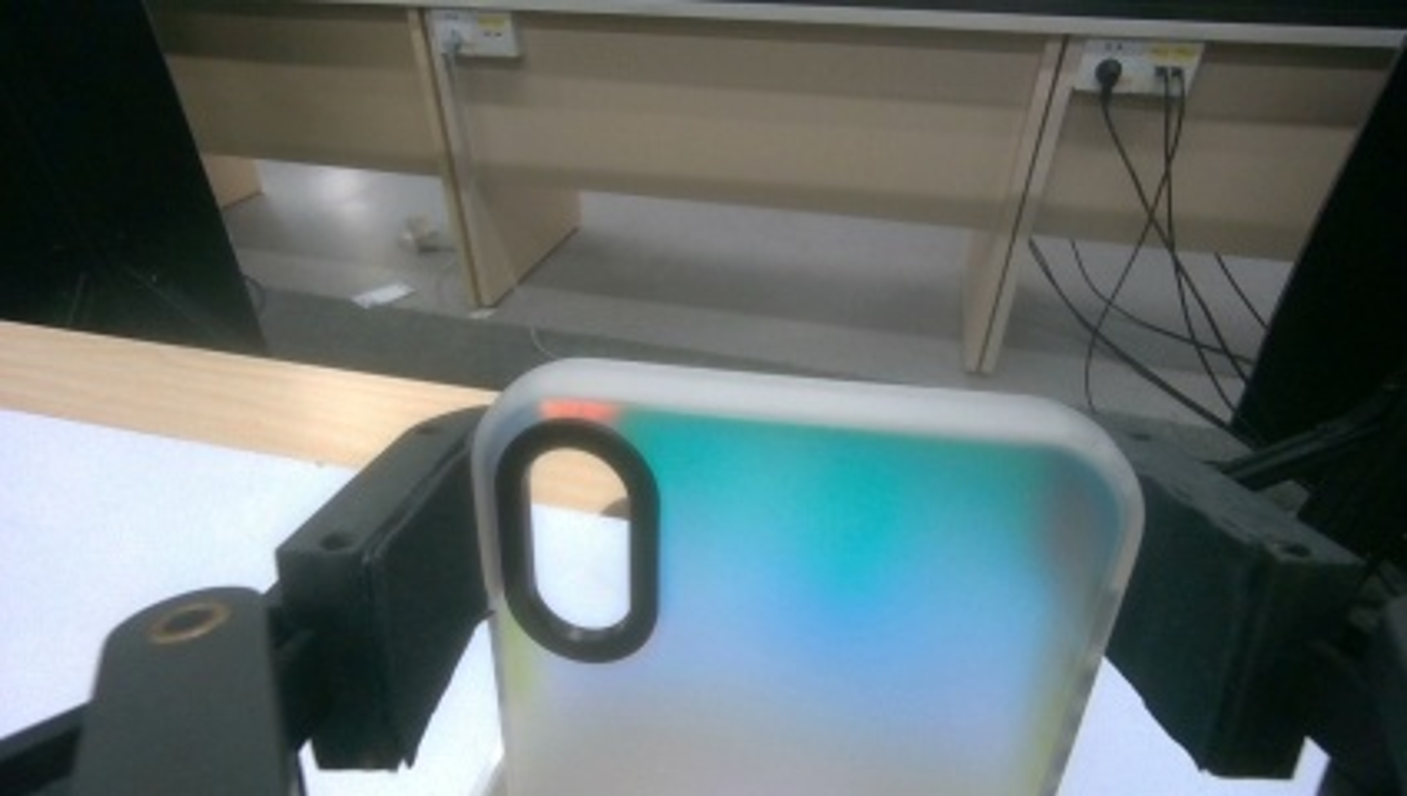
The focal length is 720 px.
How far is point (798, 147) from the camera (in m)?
1.41
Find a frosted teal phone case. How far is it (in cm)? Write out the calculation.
Position in the image: (887, 529)
Endpoints: (486, 578), (1126, 578)
Size in the image = 1126 - 486 = 640 px
Real size ≈ 7.0 cm
Depth = focal length * real size / size in the image = 720 * 7.0 / 640 = 7.9 cm
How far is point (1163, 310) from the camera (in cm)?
162.6
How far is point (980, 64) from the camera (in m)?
1.25
